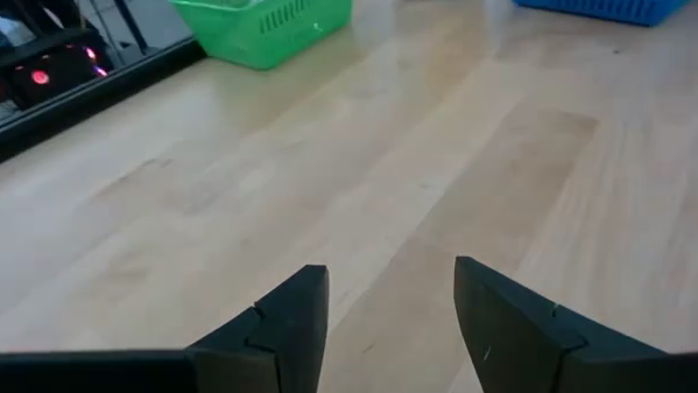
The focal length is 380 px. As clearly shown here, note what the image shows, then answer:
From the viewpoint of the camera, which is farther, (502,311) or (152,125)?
(152,125)

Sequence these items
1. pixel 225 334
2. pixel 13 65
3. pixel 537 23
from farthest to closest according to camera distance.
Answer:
pixel 13 65
pixel 537 23
pixel 225 334

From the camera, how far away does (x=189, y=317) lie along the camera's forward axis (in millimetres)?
157

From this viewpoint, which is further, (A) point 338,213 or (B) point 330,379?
(A) point 338,213

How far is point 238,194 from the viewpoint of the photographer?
0.213m

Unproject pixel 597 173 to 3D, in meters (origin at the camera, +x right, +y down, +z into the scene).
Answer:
(0.120, -0.011, 0.180)

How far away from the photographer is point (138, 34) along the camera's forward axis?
2838 mm

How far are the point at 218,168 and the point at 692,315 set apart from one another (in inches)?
9.19

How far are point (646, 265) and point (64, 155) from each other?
1.159 ft

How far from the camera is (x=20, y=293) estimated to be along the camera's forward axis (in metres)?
0.183

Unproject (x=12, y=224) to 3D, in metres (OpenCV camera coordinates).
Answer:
(-0.201, 0.017, 0.225)

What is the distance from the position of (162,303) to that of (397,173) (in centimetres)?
13.0

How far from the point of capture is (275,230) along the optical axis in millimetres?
187

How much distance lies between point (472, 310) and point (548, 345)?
30 millimetres

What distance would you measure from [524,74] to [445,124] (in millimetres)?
80

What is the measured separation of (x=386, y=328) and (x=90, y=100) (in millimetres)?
317

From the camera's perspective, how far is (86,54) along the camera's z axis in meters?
2.000

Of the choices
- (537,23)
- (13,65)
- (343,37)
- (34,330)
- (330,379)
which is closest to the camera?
(330,379)

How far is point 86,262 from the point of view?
0.626ft

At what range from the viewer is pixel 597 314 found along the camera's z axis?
5.12 inches

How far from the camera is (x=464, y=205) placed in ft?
0.586

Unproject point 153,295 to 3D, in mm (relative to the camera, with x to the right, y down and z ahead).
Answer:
(-88, 45, 169)

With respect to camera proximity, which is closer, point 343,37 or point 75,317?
point 75,317
